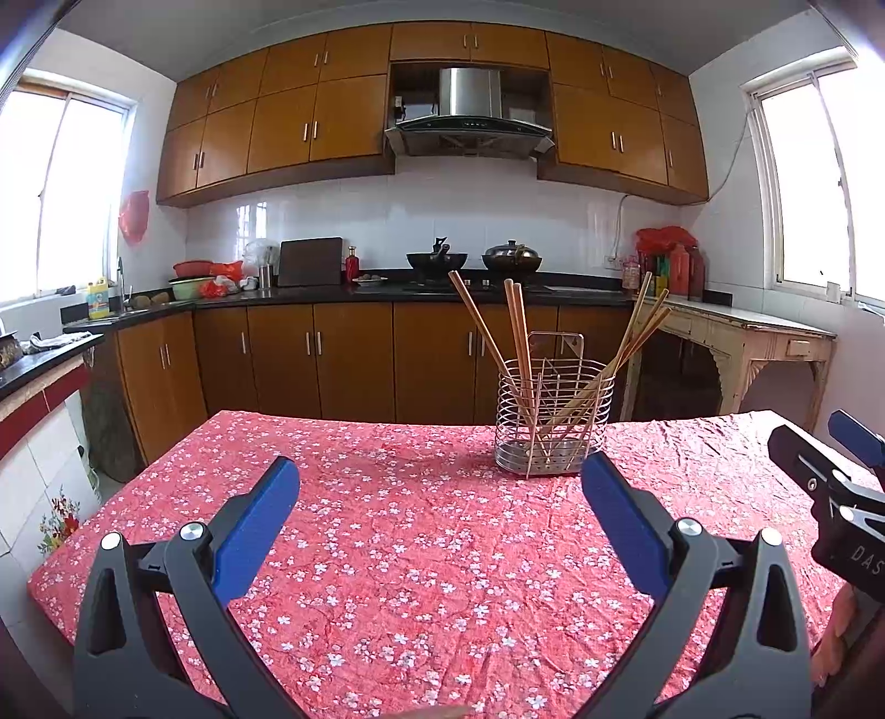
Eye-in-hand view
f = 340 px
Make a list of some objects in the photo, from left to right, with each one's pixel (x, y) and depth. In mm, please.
- red plastic bag: [210, 289], 1711 mm
- red plastic bag: [234, 271], 1866 mm
- red bottle: [352, 264], 1913 mm
- black wok: [432, 266], 1625 mm
- stainless steel range hood: [469, 121], 1382 mm
- black wok: [515, 267], 1654 mm
- red plastic bag: [650, 241], 1804 mm
- red bottle: [678, 284], 1643 mm

